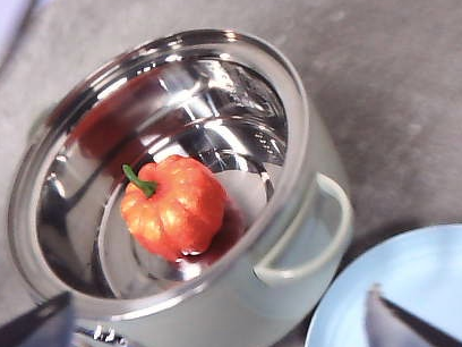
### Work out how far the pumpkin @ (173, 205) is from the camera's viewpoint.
Approx. 365 mm.

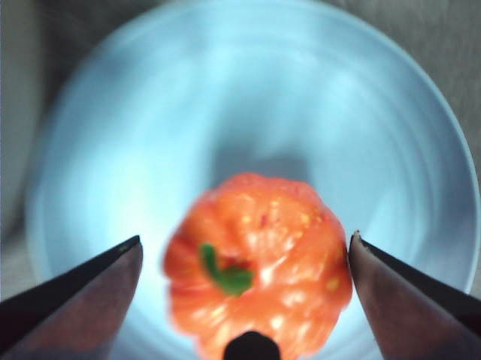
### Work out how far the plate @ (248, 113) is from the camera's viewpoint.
Approx. 174 mm.

